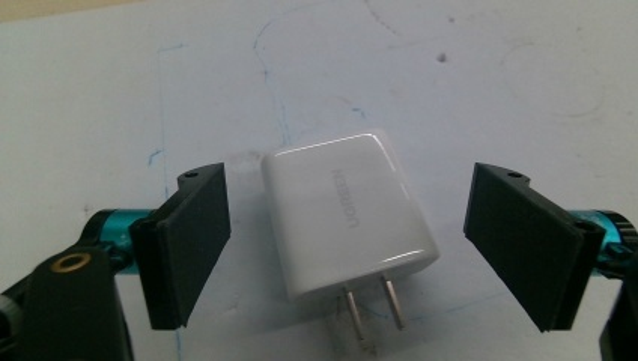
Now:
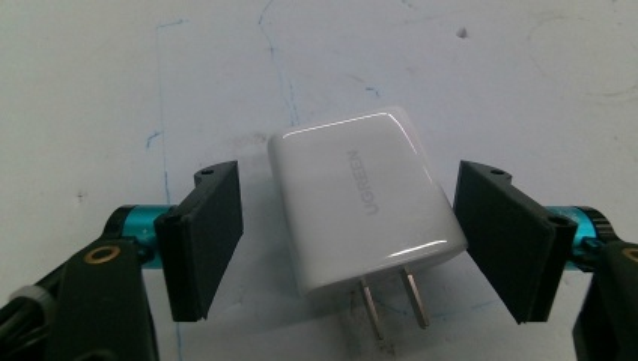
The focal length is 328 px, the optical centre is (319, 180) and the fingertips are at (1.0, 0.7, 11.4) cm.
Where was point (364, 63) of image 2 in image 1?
[351, 86]
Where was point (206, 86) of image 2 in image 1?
[205, 107]
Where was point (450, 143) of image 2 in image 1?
[430, 160]
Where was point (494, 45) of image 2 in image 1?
[470, 69]
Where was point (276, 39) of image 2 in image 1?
[269, 63]
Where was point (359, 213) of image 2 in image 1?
[342, 226]
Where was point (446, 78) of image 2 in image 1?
[426, 100]
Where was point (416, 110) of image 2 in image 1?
[398, 129]
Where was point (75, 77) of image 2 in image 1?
[82, 98]
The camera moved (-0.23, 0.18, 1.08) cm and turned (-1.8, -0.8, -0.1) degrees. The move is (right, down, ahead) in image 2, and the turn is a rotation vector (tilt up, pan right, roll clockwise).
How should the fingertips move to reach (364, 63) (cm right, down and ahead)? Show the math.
In image 1: (351, 86)
Lens distortion: small
Corrected for the turn = (351, 86) rotated by (1.8, 0.8, 0.1) degrees = (356, 75)
Parallax in y = 75 - 63 = 12 px
Pixels from centre = 75 - 180 = -105 px
Depth = (focal length * move down - pixels from centre * move ahead) / parallax = (328 * 0.18 - (-105) * 1.08) / 12 = (59.04 - (-113.4)) / 12 = 172.44 / 12 = 14.4 cm
Right of the camera = (x - centre x) * depth / focal length = (364 - 319) * 14.4 / 328 = 2.0 cm
Down from the camera = (y - centre y) * depth / focal length = (63 - 180) * 14.4 / 328 = -5.1 cm
Offset = (right, down, depth) - fingertips = (2.0, -5.1, 14.4) - (1.0, 0.7, 11.4) = (1.0, -5.8, 3.0) cm
Between the fingers? no
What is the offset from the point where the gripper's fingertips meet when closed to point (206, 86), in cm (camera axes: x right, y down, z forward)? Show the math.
In image 1: (205, 107)
Lens distortion: small
Corrected for the turn = (205, 107) rotated by (1.8, 0.8, 0.1) degrees = (209, 96)
Parallax in y = 96 - 86 = 10 px
Pixels from centre = 96 - 180 = -84 px
Depth = (focal length * move down - pixels from centre * move ahead) / parallax = (328 * 0.18 - (-84) * 1.08) / 10 = (59.04 - (-90.72)) / 10 = 149.76 / 10 = 15.0 cm
Right of the camera = (x - centre x) * depth / focal length = (206 - 319) * 15.0 / 328 = -5.2 cm
Down from the camera = (y - centre y) * depth / focal length = (86 - 180) * 15.0 / 328 = -4.3 cm
Offset = (right, down, depth) - fingertips = (-5.2, -4.3, 15.0) - (1.0, 0.7, 11.4) = (-6.2, -5.0, 3.6) cm
Between the fingers? no
